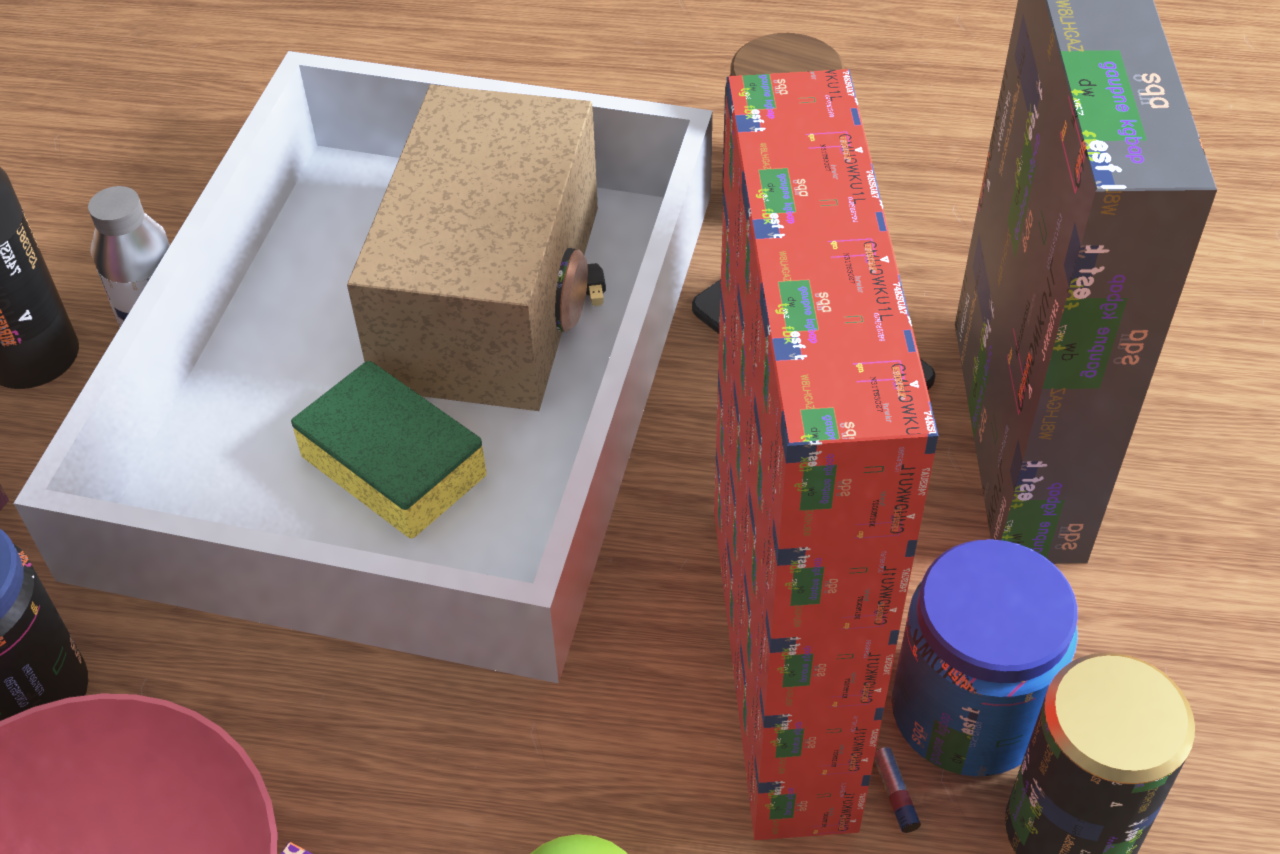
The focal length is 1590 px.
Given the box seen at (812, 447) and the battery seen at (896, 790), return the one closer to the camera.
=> Looking at the box seen at (812, 447) and the battery seen at (896, 790), the camera sits closer to the box.
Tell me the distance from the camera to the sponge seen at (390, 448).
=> Looking through the camera, the sponge seen at (390, 448) is about 925mm away.
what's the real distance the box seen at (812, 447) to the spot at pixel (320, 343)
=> The estimated distance from the spot at pixel (320, 343) to the box seen at (812, 447) is 539mm.
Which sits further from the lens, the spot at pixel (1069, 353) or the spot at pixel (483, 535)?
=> Of the pair the spot at pixel (483, 535) and the spot at pixel (1069, 353), the one farther out is the spot at pixel (483, 535).
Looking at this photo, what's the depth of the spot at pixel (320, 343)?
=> Along the camera's viewing axis, the spot at pixel (320, 343) is 1026mm out.
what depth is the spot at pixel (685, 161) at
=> Measured from the camera, the spot at pixel (685, 161) is 1023mm away.
